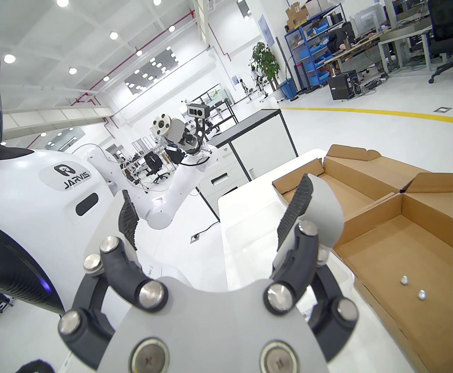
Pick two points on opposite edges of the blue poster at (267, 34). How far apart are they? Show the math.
Physical size ≈ 65.8 cm
Opposite edges: (260, 18), (272, 45)
Size in pixels = sqrt((272 - 260)^2 + (45 - 18)^2) = 30 px
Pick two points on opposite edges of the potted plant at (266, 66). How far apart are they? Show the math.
Physical size ≈ 44.2 cm
Opposite edges: (261, 70), (276, 60)
Size in pixels = sqrt((276 - 261)^2 + (70 - 60)^2) = 18 px
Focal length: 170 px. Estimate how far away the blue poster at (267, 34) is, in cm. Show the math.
Depth = focal length * physical size / size in pixels = 170 * 65.8 / 30 = 372.9 cm
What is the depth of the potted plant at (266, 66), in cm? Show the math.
Depth = focal length * physical size / size in pixels = 170 * 44.2 / 18 = 417.4 cm
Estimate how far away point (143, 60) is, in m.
5.64
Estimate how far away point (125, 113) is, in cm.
609.9
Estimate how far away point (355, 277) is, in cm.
33.0
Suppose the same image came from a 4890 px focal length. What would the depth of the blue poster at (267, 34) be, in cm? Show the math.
Depth = focal length * physical size / size in pixels = 4890 * 65.8 / 30 = 10725.4 cm
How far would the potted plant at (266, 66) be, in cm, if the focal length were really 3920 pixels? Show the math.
Depth = focal length * physical size / size in pixels = 3920 * 44.2 / 18 = 9625.8 cm
